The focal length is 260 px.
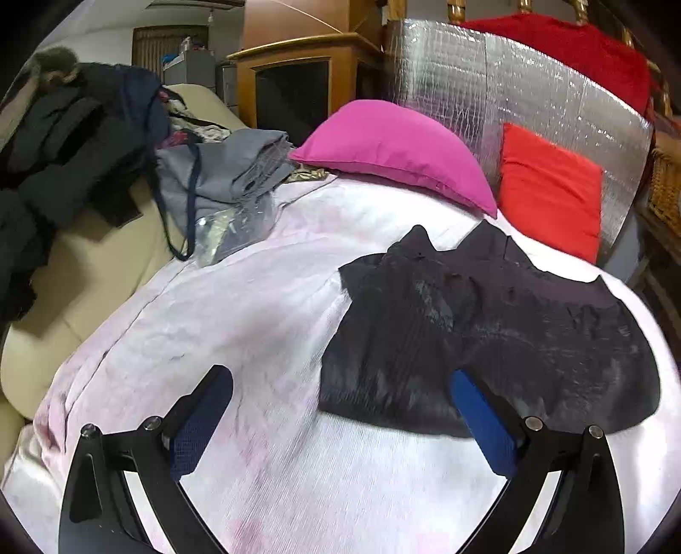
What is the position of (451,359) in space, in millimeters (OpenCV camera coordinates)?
(98, 57, 210)

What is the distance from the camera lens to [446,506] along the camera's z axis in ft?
0.484

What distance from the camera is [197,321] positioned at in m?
0.308

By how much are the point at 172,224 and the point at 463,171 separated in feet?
1.694

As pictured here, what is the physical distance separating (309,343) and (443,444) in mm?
172

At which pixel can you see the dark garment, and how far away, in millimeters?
(489, 336), 223 millimeters

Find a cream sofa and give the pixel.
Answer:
(85, 272)

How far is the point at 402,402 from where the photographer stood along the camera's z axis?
20.0 cm

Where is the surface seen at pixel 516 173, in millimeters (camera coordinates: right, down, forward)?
(500, -340, 560)

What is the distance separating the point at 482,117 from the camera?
0.602 m

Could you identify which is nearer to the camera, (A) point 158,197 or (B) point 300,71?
(A) point 158,197

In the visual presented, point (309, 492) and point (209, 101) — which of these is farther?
point (209, 101)

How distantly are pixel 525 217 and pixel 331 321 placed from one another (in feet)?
1.970

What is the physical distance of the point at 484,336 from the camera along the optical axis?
224 mm

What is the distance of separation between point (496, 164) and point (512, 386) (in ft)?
2.630

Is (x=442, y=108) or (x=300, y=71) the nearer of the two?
(x=300, y=71)

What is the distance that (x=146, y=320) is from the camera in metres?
0.303

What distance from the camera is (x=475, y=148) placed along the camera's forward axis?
0.681 meters

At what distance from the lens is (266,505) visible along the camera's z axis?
6.11 inches
